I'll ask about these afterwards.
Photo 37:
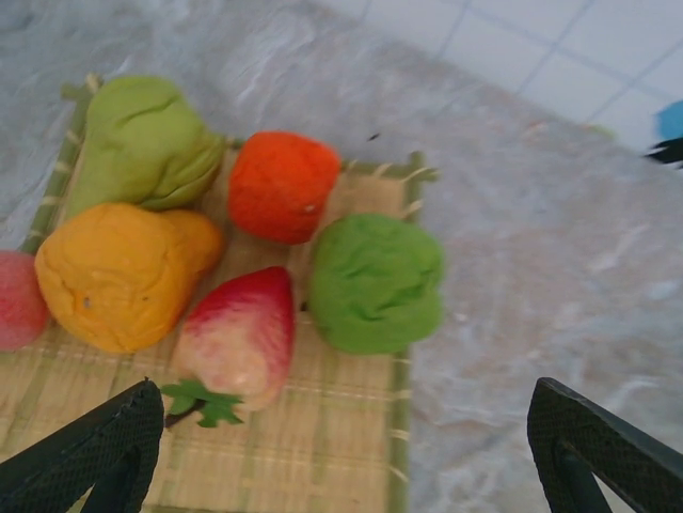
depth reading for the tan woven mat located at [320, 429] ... 21.4 cm
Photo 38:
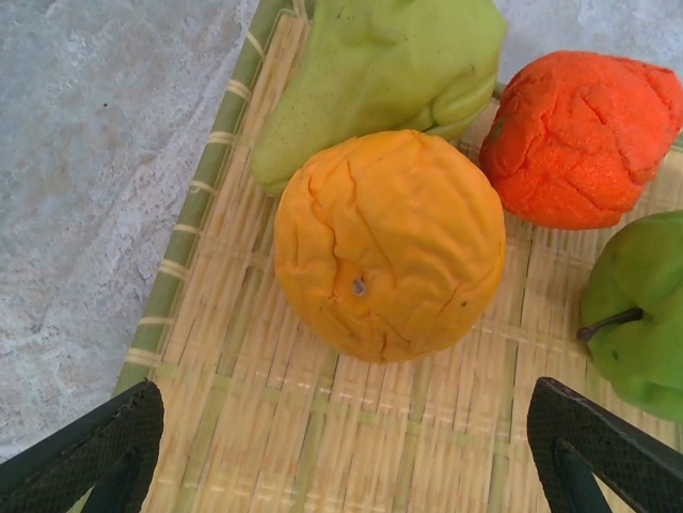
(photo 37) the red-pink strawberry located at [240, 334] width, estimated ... 4.5 cm
